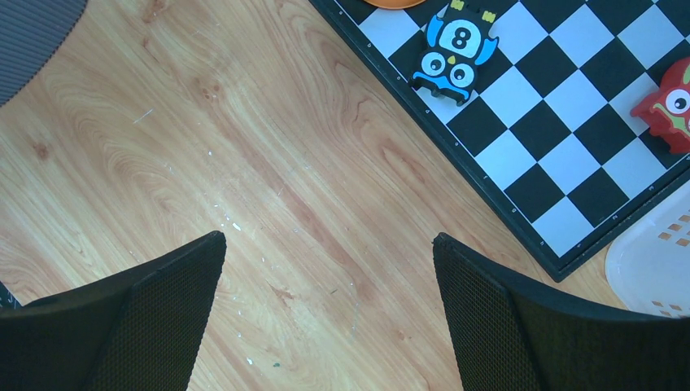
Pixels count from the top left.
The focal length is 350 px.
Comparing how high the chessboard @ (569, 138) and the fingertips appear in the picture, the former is higher.
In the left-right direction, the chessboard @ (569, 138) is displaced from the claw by 18.8 cm to the right.
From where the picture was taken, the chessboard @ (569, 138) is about 27.8 cm away.
